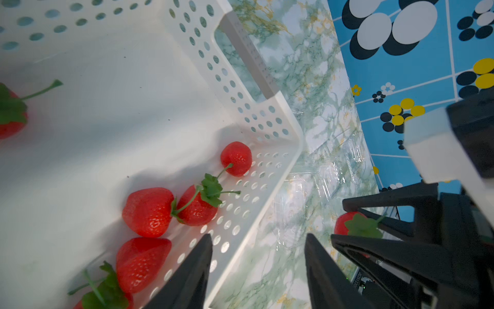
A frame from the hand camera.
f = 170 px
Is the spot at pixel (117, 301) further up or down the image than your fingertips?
In the image, the spot at pixel (117, 301) appears further down.

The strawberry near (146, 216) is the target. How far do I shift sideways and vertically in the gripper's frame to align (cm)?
It's 9.2 centimetres left and 2.9 centimetres down in the gripper's frame.

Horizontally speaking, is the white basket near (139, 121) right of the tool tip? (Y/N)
N.

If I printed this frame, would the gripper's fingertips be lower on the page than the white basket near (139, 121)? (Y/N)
Y.

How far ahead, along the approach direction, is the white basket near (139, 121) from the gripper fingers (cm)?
10.3 centimetres along the approach axis.

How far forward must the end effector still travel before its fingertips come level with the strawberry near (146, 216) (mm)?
Approximately 44 millimetres.

